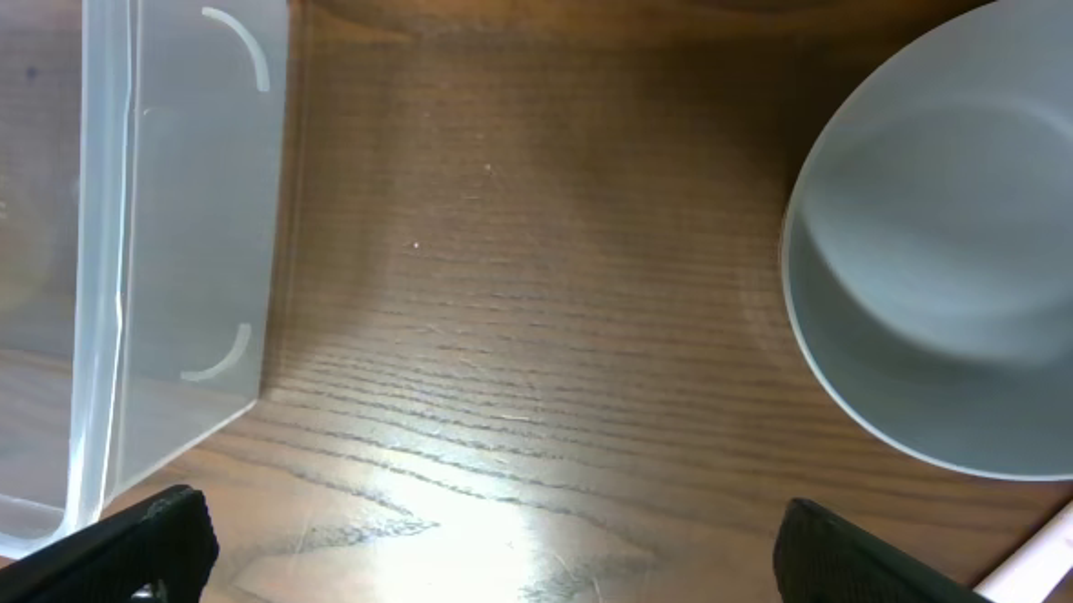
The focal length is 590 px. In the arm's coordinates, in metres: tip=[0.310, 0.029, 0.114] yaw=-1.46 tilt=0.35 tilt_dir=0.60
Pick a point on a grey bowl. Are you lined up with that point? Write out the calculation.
Grey bowl: at (946, 255)
Going straight down, the gripper lands at: (544, 378)
Offset right in the image ≈ 0.127 m
Offset up in the image ≈ 0.046 m
Image right, in the arm's axes = (cos(yaw), sin(yaw)) = (cos(-1.46), sin(-1.46)) = (0.111, -0.994)
Image up, in the arm's axes = (-sin(yaw), cos(yaw)) = (0.994, 0.111)
Move = offset right × image right + offset up × image up = 0.127 × (0.111, -0.994) + 0.046 × (0.994, 0.111) = (0.060, -0.121) m
Target = tip + move = (0.310, 0.029) + (0.060, -0.121) = (0.370, -0.092) m
Length of the move = √(0.060² + (-0.121)²) = 0.135 m
Lined up (within 0.02 m)? 0.135 ≥ 0.02, so no
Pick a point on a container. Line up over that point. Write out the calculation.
Container: at (181, 217)
Going straight down, the gripper lands at: (544, 378)
Offset right in the image ≈ -0.145 m
Offset up in the image ≈ 0.060 m
Image right, in the arm's axes = (cos(yaw), sin(yaw)) = (cos(-1.46), sin(-1.46)) = (0.111, -0.994)
Image up, in the arm's axes = (-sin(yaw), cos(yaw)) = (0.994, 0.111)
Move = offset right × image right + offset up × image up = -0.145 × (0.111, -0.994) + 0.060 × (0.994, 0.111) = (0.044, 0.151) m
Target = tip + move = (0.310, 0.029) + (0.044, 0.151) = (0.354, 0.180) m
Length of the move = √(0.044² + 0.151²) = 0.157 m
Lined up before the move (within 0.02 m)? 0.157 ≥ 0.02, so no
